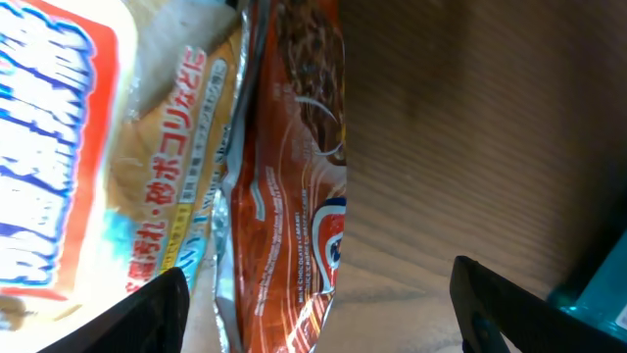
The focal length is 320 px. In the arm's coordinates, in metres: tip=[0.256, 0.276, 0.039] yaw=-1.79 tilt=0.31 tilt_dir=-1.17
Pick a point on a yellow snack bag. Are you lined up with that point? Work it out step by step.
Yellow snack bag: at (88, 147)
Where the gripper would land: (296, 260)
Error right in the picture ≈ -0.059 m
Error up in the picture ≈ 0.042 m
Picture right, in the arm's axes = (cos(yaw), sin(yaw)) = (cos(-1.79), sin(-1.79)) = (-0.217, -0.976)
Picture up, in the arm's axes = (-sin(yaw), cos(yaw)) = (0.976, -0.217)
Move = error right × picture right + error up × picture up = -0.059 × (-0.217, -0.976) + 0.042 × (0.976, -0.217) = (0.054, 0.048) m
Target = tip + move = (0.256, 0.276) + (0.054, 0.048) = (0.310, 0.324) m
Distance to move = √(0.054² + 0.048²) = 0.072 m
Lined up (within 0.02 m)? 0.072 ≥ 0.02, so no
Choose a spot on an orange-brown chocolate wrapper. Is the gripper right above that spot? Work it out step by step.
Orange-brown chocolate wrapper: at (289, 176)
Where the gripper would land: (296, 260)
Error right in the picture ≈ -0.002 m
Error up in the picture ≈ 0.031 m
Picture right, in the arm's axes = (cos(yaw), sin(yaw)) = (cos(-1.79), sin(-1.79)) = (-0.217, -0.976)
Picture up, in the arm's axes = (-sin(yaw), cos(yaw)) = (0.976, -0.217)
Move = error right × picture right + error up × picture up = -0.002 × (-0.217, -0.976) + 0.031 × (0.976, -0.217) = (0.031, -0.005) m
Target = tip + move = (0.256, 0.276) + (0.031, -0.005) = (0.287, 0.271) m
Distance to move = √(0.031² + (-0.005)²) = 0.031 m
Lined up (within 0.02 m)? 0.031 ≥ 0.02, so no
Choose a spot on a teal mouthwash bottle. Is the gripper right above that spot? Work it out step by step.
Teal mouthwash bottle: at (598, 293)
Where the gripper would land: (296, 260)
Error right in the picture ≈ 0.189 m
Error up in the picture ≈ -0.056 m
Picture right, in the arm's axes = (cos(yaw), sin(yaw)) = (cos(-1.79), sin(-1.79)) = (-0.217, -0.976)
Picture up, in the arm's axes = (-sin(yaw), cos(yaw)) = (0.976, -0.217)
Move = error right × picture right + error up × picture up = 0.189 × (-0.217, -0.976) + (-0.056) × (0.976, -0.217) = (-0.096, -0.172) m
Target = tip + move = (0.256, 0.276) + (-0.096, -0.172) = (0.160, 0.104) m
Distance to move = √((-0.096)² + (-0.172)²) = 0.197 m
Lined up (within 0.02 m)? 0.197 ≥ 0.02, so no
